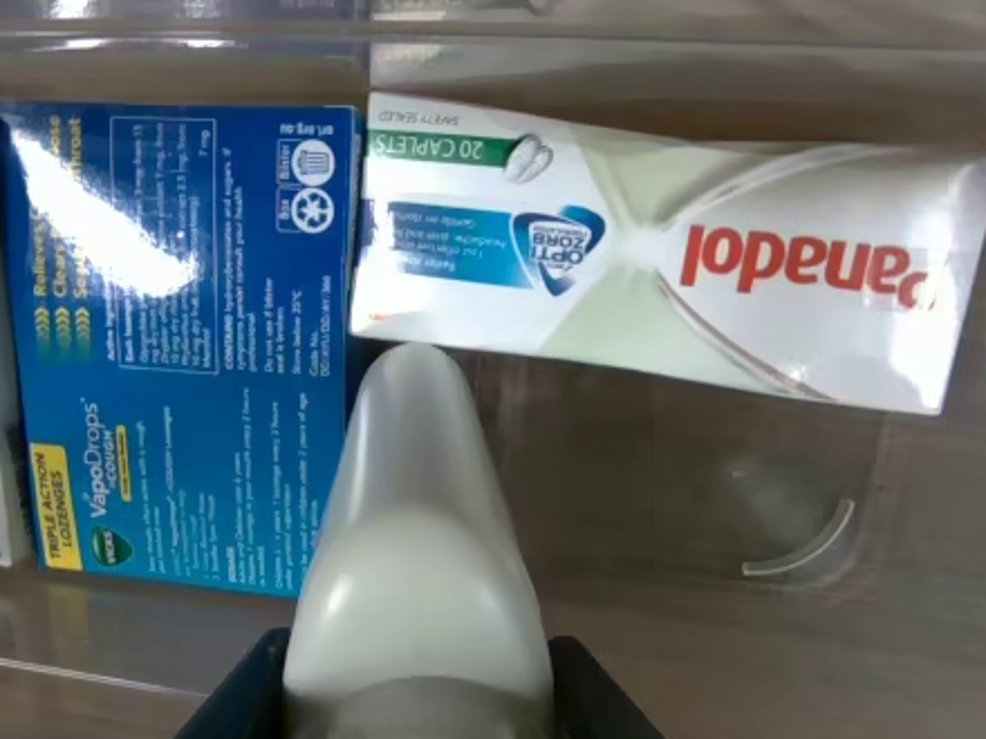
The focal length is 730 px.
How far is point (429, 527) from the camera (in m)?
0.080
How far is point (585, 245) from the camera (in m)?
0.141
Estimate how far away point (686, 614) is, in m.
0.193
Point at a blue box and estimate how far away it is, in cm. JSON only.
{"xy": [180, 207], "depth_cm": 15.2}
